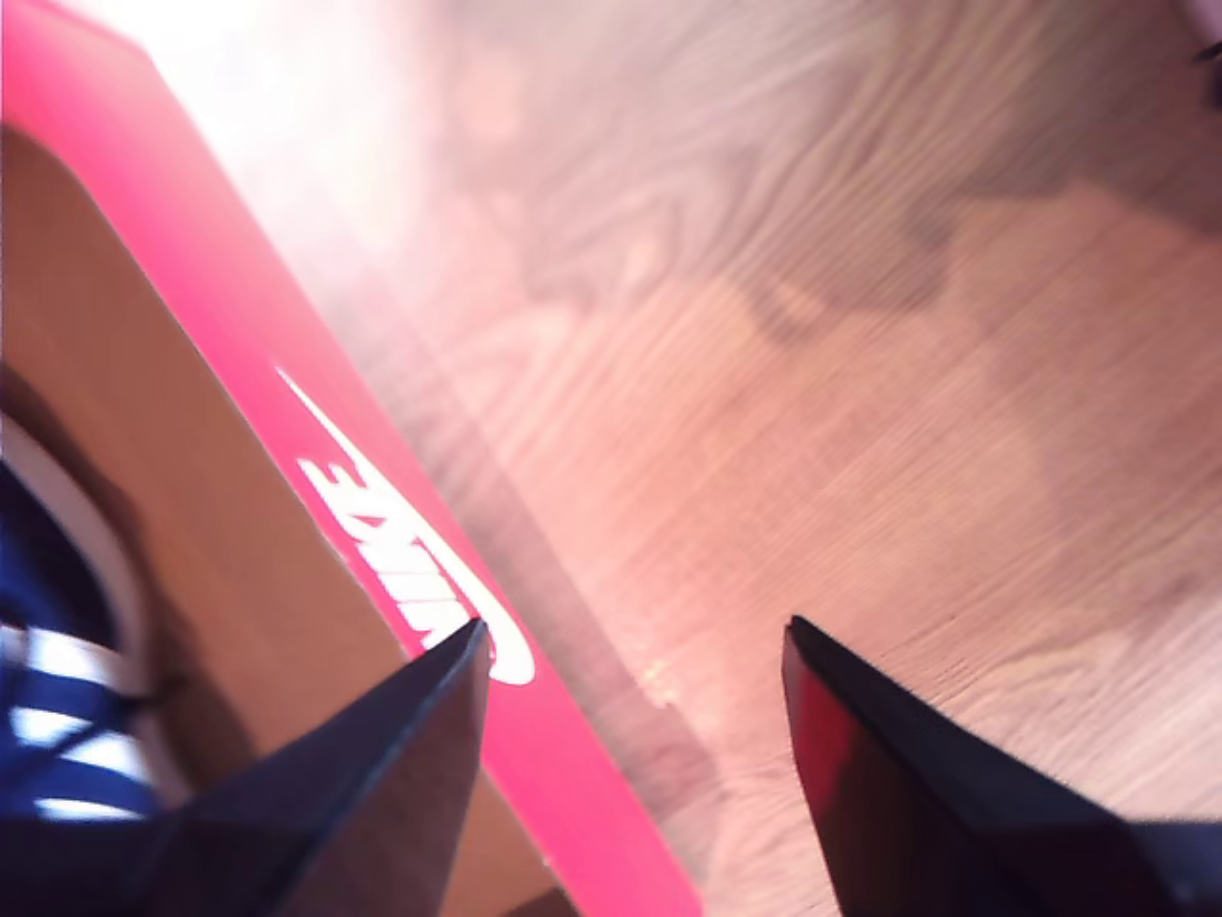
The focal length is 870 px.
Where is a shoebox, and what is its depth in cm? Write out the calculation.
Pixel: (176, 371)
Edges: (145, 591), (391, 430)
Size in pixels = √((391 - 145)² + (591 - 430)²) = 294 px
True size ≈ 10.7 cm
Distance = focal length × true size / size in pixels = 870 × 10.7 / 294 = 31.7 cm
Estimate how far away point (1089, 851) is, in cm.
6.1
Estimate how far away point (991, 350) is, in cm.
27.7
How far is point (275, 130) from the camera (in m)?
0.287
